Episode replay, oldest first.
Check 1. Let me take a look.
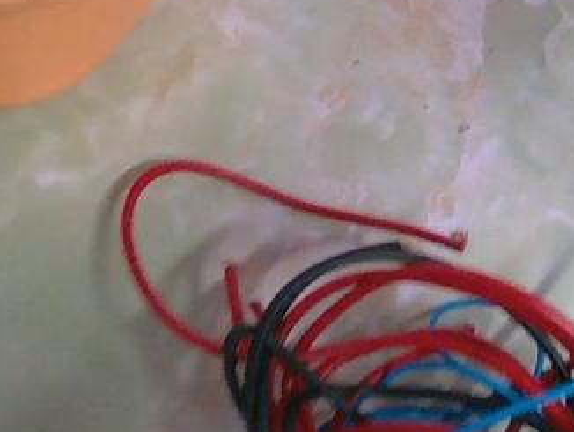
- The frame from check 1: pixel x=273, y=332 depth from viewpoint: 16.7 cm
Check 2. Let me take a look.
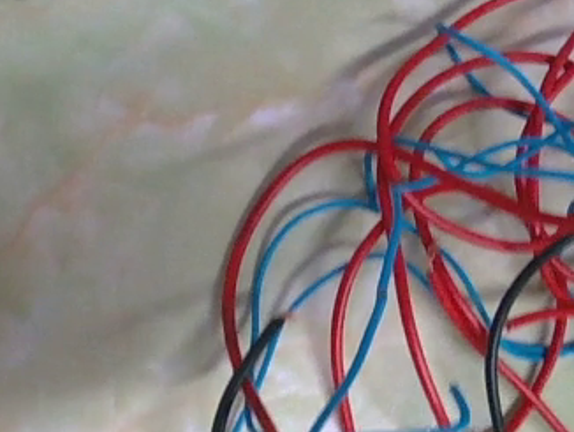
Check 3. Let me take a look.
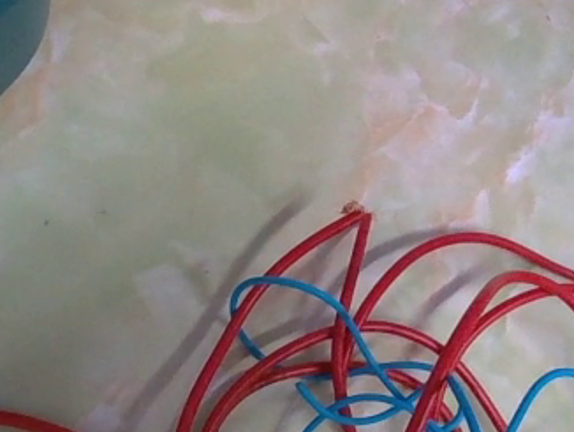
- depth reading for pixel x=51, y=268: 17.7 cm
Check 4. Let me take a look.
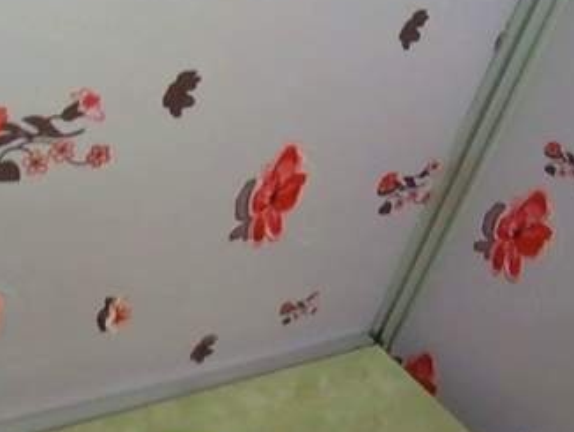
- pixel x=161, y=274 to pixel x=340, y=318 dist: 32.7 cm
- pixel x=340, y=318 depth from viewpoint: 93.0 cm
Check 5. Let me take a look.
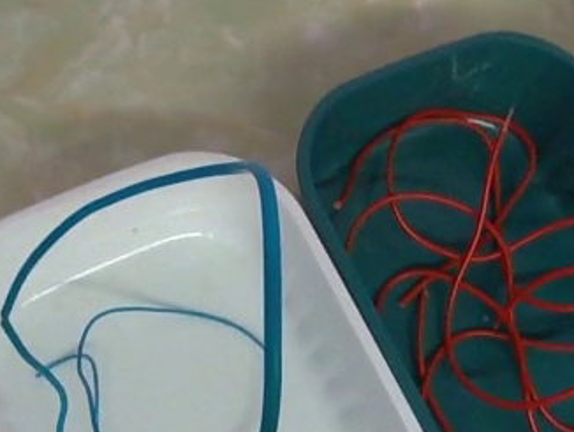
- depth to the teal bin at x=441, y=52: 34.4 cm
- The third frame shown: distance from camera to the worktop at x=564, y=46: 25.7 cm
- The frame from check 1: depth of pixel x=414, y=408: 17.5 cm
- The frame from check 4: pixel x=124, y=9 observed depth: 52.1 cm
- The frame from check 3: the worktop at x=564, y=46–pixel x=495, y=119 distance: 4.6 cm
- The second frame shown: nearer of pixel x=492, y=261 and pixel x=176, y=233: Pixel x=176, y=233
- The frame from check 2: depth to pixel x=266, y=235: 18.7 cm
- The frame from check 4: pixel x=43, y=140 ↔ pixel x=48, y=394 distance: 27.7 cm
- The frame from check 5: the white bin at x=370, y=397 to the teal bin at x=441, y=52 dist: 16.9 cm
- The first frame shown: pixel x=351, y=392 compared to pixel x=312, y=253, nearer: Pixel x=351, y=392
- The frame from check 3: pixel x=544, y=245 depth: 22.7 cm
